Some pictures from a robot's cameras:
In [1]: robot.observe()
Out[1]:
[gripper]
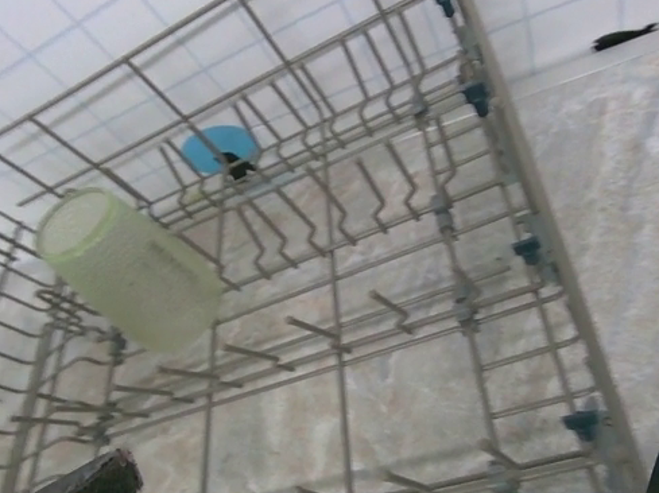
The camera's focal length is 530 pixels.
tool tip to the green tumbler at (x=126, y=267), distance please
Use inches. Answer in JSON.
{"result_in": 11.4}

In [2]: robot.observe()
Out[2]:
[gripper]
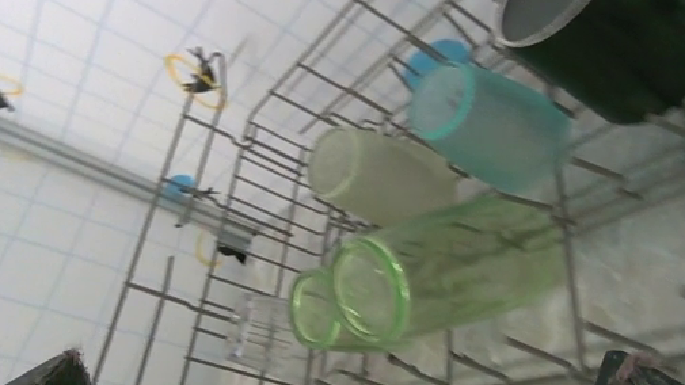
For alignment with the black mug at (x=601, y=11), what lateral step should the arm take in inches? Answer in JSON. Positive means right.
{"right_in": 5.3}

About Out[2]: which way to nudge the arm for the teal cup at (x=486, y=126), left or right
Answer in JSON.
{"result": "right"}

